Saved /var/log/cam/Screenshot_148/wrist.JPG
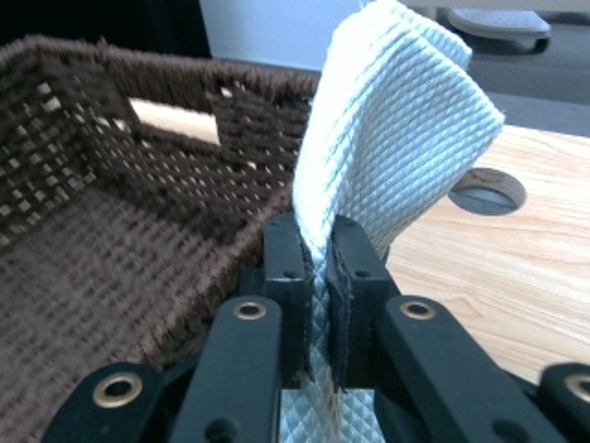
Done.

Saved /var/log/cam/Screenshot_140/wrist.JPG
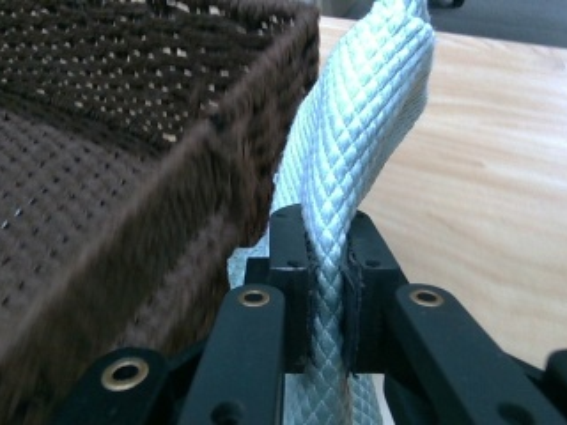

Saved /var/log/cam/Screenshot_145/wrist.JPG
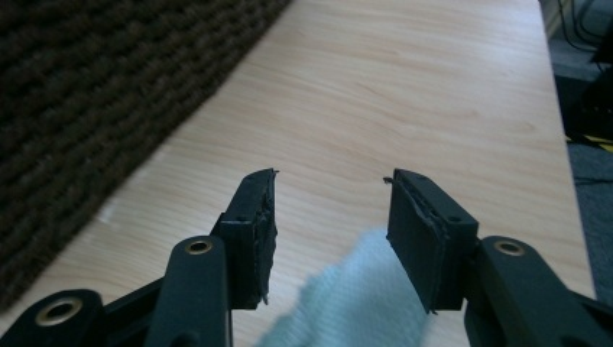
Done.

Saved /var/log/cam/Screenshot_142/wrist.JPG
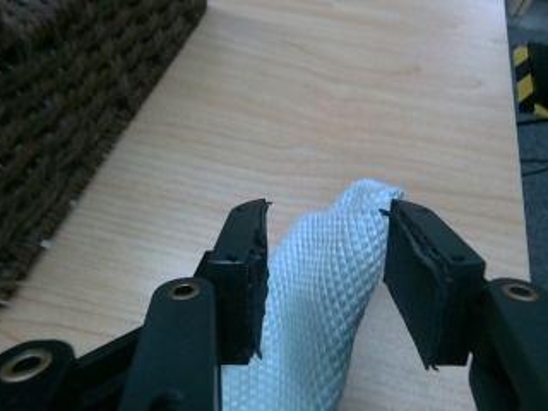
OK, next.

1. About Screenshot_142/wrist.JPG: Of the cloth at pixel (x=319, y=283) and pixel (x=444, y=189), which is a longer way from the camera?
pixel (x=444, y=189)
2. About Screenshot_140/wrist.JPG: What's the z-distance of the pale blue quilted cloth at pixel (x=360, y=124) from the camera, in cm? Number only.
8.7
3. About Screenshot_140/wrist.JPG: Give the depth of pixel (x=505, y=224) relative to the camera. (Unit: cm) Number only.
23.3
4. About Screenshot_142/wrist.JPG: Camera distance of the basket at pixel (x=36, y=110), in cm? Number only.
16.9
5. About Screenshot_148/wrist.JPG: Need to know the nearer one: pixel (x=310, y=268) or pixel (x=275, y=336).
pixel (x=275, y=336)
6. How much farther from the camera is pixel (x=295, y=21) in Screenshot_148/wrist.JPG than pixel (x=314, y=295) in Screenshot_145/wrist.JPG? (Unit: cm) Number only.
131.4
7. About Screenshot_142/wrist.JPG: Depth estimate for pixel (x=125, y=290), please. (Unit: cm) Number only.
17.6
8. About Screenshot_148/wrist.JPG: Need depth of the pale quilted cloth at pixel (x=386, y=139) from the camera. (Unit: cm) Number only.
11.3
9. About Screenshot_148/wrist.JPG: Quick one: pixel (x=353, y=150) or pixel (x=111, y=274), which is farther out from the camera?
pixel (x=111, y=274)
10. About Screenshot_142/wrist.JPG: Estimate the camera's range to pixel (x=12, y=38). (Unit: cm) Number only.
15.2
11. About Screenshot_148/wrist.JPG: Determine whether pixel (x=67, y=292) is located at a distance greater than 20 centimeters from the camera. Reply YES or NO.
YES.
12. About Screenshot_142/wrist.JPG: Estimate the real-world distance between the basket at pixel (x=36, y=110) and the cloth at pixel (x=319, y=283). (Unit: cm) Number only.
14.4
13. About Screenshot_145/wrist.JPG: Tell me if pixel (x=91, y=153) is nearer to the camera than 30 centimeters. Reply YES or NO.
YES.
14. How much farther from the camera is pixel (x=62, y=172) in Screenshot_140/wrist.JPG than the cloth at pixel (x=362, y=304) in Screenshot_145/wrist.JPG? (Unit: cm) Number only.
12.4
